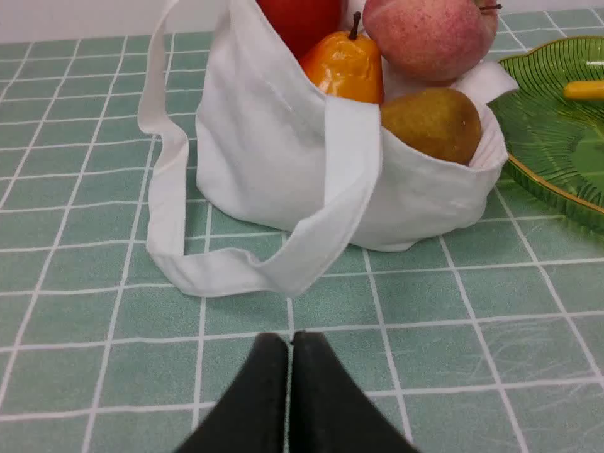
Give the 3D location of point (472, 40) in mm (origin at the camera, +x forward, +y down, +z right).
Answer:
(339, -108, 99)

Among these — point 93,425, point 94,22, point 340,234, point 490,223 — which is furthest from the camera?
point 94,22

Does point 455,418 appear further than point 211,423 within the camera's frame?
Yes

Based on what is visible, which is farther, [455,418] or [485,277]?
[485,277]

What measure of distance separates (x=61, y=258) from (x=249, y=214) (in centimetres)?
11.6

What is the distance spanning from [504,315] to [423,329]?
0.045m

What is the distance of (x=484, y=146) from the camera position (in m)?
0.331

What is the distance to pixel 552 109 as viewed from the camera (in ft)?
1.487

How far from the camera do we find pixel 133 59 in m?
0.534

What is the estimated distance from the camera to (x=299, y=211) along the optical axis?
0.324 m

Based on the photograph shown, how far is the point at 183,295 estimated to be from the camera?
1.035 ft

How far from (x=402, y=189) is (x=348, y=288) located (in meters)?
0.066

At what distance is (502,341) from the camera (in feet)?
0.964

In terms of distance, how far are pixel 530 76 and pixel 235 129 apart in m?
0.262

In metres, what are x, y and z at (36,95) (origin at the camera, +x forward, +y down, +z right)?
(0.483, -0.113, -0.228)

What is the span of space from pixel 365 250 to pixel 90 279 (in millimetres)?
162

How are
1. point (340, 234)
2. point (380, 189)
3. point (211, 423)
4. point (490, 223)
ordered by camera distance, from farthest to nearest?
point (490, 223)
point (380, 189)
point (340, 234)
point (211, 423)

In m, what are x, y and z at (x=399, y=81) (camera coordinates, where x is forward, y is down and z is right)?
(0.371, -0.094, 0.062)

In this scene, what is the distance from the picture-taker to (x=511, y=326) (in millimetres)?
301

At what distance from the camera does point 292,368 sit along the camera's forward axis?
0.102m

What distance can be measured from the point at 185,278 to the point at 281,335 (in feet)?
0.202

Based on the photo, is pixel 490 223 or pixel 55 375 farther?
pixel 490 223

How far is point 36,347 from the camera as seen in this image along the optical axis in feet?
0.943
